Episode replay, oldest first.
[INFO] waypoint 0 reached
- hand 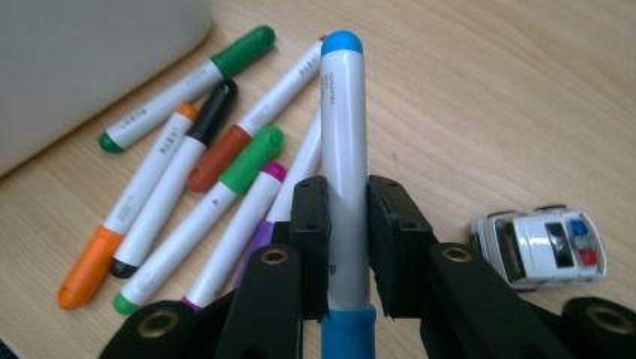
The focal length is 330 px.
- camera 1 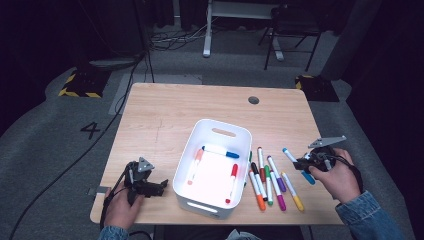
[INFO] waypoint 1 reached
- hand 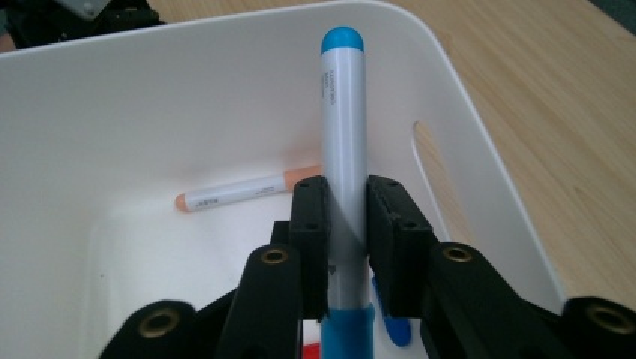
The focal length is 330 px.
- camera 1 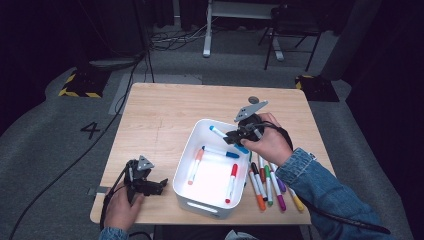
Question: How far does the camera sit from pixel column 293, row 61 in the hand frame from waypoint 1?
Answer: Looks like 184 millimeters.

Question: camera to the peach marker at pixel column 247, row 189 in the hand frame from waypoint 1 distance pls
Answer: Its depth is about 257 millimeters.

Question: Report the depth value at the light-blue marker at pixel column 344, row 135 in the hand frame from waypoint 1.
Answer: Estimated at 105 millimeters.

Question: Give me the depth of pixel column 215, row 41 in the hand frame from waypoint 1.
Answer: Close to 163 millimeters.

